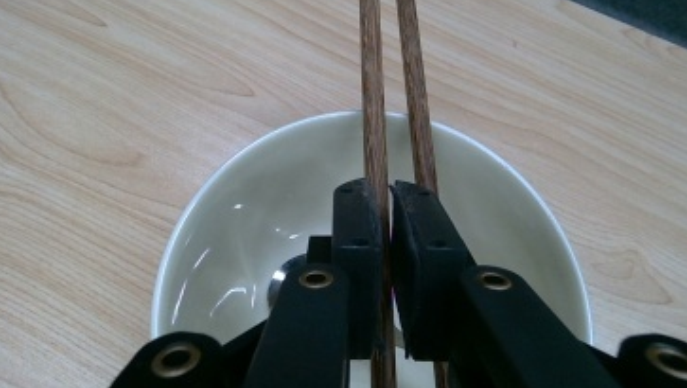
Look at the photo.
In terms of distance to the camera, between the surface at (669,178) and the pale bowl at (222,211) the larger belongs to the surface at (669,178).
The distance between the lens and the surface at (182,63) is 23.0 centimetres.
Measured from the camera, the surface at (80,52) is 22.9 centimetres away.
